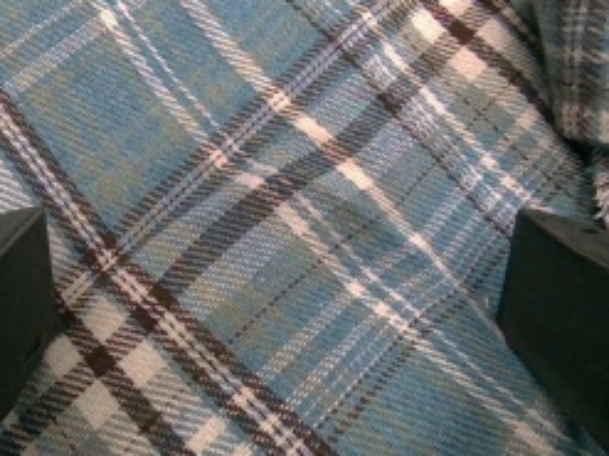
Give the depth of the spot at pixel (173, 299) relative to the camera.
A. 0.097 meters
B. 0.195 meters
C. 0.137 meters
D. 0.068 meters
A. 0.097 meters

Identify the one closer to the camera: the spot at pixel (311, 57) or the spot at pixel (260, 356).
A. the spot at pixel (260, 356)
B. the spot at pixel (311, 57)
A. the spot at pixel (260, 356)

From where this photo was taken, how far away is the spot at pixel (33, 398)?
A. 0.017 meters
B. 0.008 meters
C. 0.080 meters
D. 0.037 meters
C. 0.080 meters

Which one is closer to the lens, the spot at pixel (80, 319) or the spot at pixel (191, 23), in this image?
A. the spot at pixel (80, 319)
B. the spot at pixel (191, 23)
A. the spot at pixel (80, 319)

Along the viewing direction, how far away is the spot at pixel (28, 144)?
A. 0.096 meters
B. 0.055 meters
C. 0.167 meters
A. 0.096 meters

